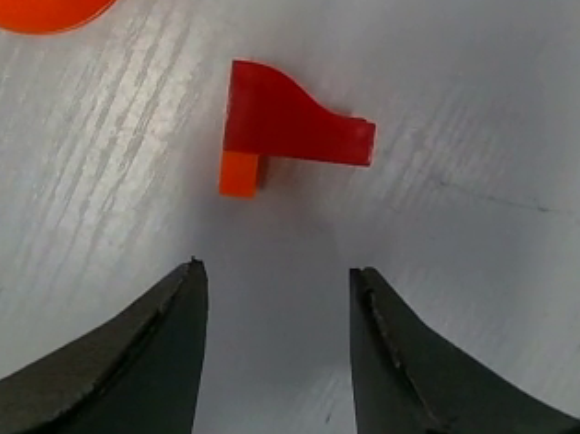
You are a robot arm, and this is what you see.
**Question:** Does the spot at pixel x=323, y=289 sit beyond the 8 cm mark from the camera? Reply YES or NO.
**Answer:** YES

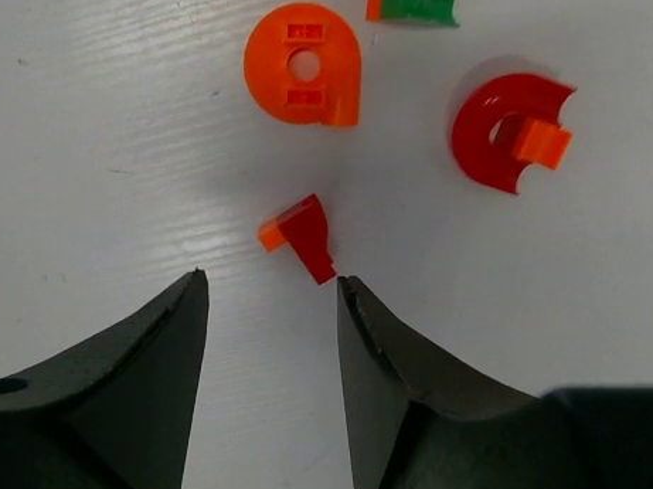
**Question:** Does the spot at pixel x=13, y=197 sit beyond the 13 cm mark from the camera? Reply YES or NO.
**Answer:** YES

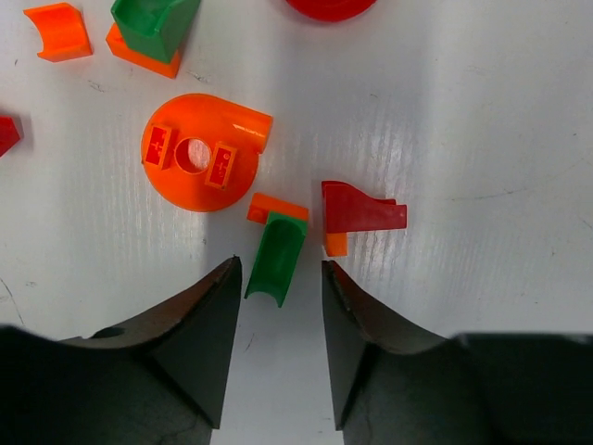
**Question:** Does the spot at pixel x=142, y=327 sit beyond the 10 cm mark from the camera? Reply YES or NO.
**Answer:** NO

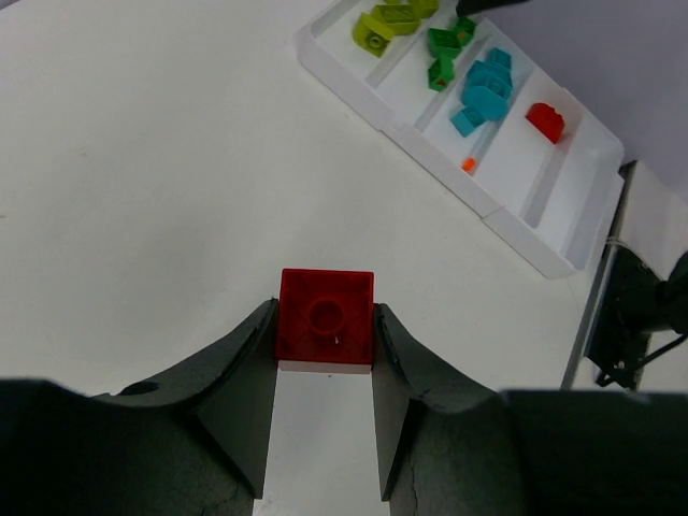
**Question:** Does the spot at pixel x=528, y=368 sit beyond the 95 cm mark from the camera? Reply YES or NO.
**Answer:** NO

